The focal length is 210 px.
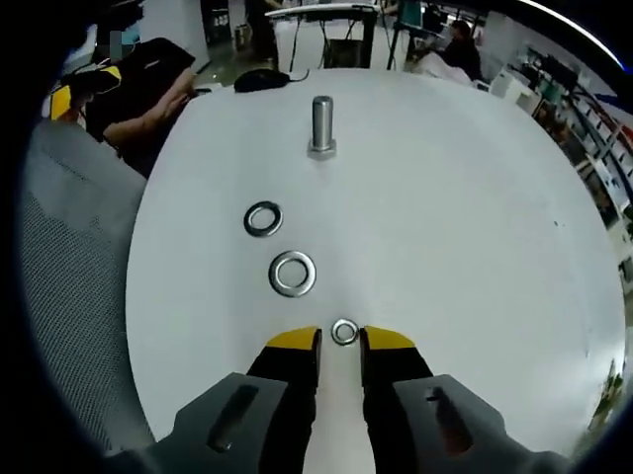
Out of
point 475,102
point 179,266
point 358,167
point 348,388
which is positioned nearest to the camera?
point 348,388

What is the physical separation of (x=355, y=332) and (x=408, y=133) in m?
0.255

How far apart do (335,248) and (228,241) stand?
93 mm

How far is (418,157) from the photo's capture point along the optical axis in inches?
8.90

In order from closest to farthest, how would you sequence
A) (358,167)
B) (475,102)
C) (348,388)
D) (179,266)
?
1. (348,388)
2. (179,266)
3. (358,167)
4. (475,102)

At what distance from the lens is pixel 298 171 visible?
0.676ft

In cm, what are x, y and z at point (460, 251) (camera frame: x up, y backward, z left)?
(-1.4, -17.0, -12.3)

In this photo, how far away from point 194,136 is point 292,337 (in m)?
0.316

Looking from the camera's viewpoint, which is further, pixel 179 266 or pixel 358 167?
pixel 358 167

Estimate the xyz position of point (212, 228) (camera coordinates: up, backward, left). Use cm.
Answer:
(0.7, -17.3, 11.0)

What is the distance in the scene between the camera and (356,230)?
0.176 metres

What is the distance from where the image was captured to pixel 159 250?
0.160 m

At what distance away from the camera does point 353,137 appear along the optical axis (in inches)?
9.32

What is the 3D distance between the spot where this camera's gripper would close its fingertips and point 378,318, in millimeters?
29

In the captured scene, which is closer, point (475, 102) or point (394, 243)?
point (394, 243)

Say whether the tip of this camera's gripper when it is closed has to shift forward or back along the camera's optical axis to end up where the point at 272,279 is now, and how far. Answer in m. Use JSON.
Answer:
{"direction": "forward", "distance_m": 0.025}

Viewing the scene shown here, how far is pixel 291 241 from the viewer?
0.170 m

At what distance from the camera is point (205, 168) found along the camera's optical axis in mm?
210

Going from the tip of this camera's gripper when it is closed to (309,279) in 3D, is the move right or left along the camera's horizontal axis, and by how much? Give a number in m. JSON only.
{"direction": "left", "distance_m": 0.027}

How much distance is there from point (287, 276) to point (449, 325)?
0.451ft

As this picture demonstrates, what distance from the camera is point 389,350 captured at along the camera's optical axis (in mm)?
85

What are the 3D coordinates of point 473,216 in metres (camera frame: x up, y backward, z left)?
(0.021, -0.190, -0.157)

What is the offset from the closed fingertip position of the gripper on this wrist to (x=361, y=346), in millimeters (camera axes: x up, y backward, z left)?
(-10, 17, -7)

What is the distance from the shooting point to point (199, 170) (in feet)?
0.686

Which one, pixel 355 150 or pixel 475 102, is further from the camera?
pixel 475 102

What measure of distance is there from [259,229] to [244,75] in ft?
1.147

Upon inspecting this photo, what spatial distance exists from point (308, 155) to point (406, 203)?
115 millimetres
